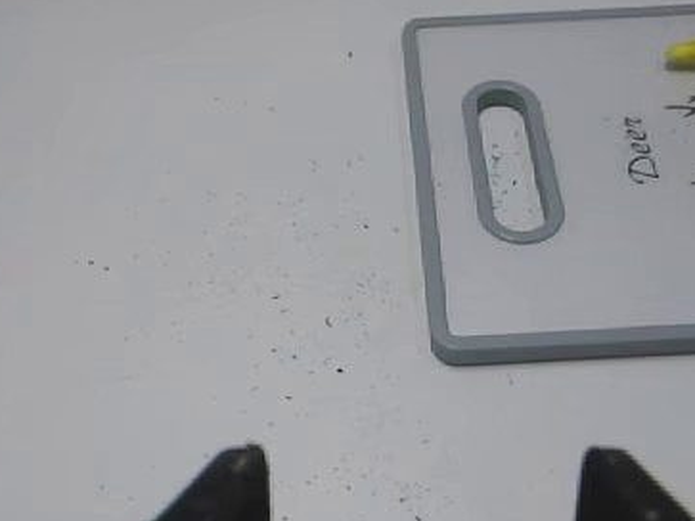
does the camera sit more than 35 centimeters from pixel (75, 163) Yep.
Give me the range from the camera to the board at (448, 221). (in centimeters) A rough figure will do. In this image, the depth of the board at (448, 221) is roughly 43 centimeters.
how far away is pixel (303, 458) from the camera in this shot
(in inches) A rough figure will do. Pixel (303, 458) is at a depth of 14 inches.
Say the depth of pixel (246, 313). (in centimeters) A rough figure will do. Relative to the camera, pixel (246, 313) sits at a depth of 41 centimeters.
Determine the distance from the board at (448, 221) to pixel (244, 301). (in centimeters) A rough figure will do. The real-world distance between the board at (448, 221) and pixel (244, 301) is approximately 10 centimeters.
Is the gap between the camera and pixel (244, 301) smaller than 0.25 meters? Nope.
